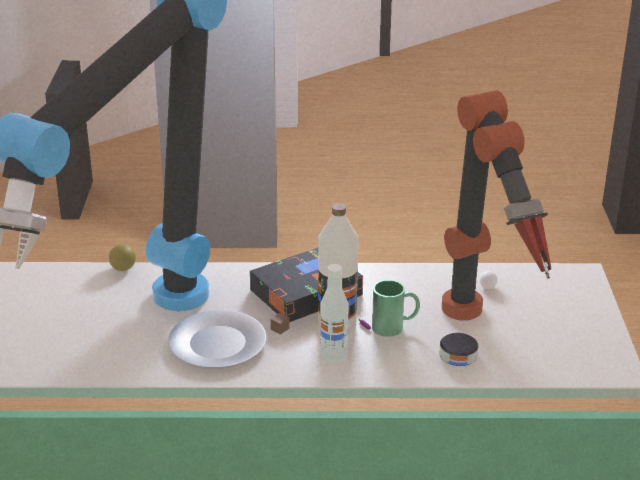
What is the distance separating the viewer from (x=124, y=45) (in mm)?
2333

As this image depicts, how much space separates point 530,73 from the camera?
5.598 metres

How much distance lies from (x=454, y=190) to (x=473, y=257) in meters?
1.989

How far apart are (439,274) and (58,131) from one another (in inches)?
41.76

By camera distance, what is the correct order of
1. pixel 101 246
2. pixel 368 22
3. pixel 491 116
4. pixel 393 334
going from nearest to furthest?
pixel 491 116, pixel 393 334, pixel 101 246, pixel 368 22

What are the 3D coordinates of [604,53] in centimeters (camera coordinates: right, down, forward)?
(143.3, -94.0, 582.4)

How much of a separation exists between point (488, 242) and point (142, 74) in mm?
2689

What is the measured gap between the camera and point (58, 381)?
8.112ft

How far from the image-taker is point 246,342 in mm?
2588

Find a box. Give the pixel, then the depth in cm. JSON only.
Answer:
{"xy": [291, 285], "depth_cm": 269.5}

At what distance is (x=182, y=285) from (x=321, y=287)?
34.5 centimetres

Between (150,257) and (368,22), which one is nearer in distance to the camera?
(150,257)

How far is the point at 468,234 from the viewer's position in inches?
101.25

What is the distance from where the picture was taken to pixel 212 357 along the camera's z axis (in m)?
2.541

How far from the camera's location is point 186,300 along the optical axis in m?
2.685

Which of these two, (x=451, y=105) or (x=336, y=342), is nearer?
(x=336, y=342)

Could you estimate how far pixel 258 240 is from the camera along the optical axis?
417.5 cm

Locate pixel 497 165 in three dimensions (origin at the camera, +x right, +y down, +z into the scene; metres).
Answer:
(0.365, -0.153, 2.374)
